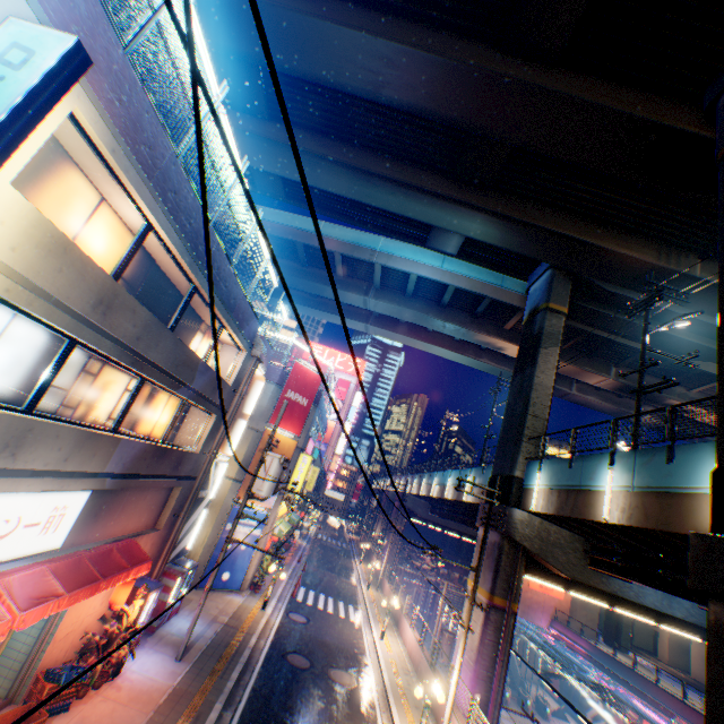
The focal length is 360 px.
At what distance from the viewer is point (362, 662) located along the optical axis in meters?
18.3

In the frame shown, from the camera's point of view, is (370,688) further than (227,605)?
No

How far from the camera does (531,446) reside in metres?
20.1

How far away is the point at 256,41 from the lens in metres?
16.5

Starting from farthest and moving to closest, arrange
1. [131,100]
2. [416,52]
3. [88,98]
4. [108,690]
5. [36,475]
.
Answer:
[416,52]
[108,690]
[36,475]
[131,100]
[88,98]

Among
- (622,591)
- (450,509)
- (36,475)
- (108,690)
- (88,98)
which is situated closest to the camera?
(88,98)

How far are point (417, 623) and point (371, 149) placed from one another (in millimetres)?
55590

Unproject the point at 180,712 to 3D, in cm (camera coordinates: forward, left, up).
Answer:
(1062, 533, -1027)

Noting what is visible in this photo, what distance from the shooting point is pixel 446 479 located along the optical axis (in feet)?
109

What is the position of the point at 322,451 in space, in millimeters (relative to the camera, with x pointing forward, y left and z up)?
(70688, 7621, -17561)

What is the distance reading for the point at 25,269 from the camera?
18.5 ft

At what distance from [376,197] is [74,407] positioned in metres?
19.7

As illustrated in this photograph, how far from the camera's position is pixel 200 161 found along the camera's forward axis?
241 cm

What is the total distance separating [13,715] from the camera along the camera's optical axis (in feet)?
27.5

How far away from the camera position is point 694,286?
20953mm

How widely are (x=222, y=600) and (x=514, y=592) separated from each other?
14.9 m

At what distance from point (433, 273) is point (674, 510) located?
878 inches

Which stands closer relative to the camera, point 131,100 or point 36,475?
point 131,100

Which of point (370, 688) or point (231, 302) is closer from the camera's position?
point (231, 302)

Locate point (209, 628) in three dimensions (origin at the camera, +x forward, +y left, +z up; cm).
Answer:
(1582, 665, -1164)

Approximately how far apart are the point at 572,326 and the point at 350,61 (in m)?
23.8

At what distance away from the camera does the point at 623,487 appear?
12.5 metres

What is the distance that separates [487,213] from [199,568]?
25498 mm
